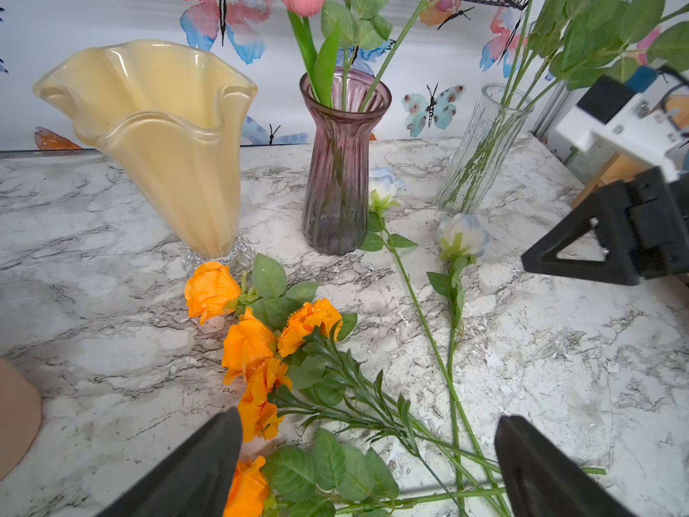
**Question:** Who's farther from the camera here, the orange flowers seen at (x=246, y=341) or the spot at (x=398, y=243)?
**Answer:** The spot at (x=398, y=243)

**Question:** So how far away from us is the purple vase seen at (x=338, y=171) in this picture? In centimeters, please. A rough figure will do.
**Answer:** 35 cm

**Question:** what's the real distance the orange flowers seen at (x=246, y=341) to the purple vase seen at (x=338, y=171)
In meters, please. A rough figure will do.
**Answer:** 0.21 m

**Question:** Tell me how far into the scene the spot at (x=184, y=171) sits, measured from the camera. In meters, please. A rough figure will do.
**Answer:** 0.26 m

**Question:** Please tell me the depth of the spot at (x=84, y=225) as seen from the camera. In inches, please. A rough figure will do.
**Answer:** 17 in

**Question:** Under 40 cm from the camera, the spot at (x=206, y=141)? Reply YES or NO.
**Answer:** YES

